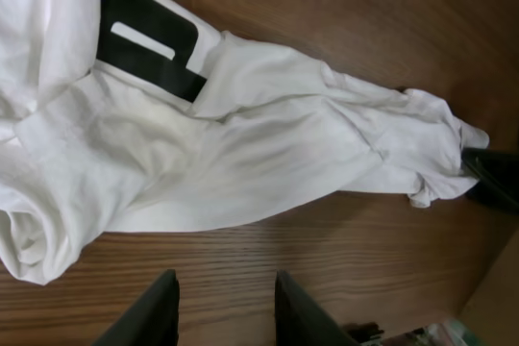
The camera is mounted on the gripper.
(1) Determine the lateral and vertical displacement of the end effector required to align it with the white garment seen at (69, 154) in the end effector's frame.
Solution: 8.8 cm to the left and 0.6 cm up
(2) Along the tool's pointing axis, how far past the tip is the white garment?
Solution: Approximately 8.8 cm
